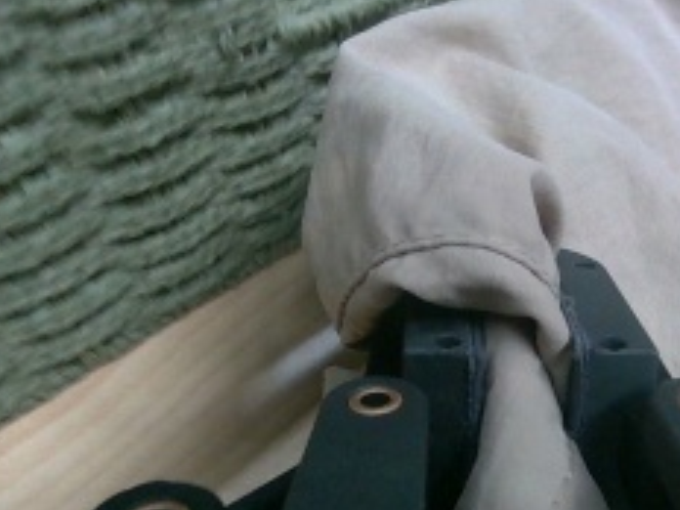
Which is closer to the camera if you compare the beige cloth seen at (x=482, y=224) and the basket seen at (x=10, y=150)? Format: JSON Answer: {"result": "beige cloth"}
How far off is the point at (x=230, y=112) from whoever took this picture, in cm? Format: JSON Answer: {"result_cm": 14.8}
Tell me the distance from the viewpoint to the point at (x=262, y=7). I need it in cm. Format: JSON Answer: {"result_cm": 13.6}
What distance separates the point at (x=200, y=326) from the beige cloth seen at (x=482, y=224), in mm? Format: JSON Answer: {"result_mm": 109}
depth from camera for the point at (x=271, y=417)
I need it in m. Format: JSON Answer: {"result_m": 0.163}
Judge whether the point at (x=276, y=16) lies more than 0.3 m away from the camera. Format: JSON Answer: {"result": false}
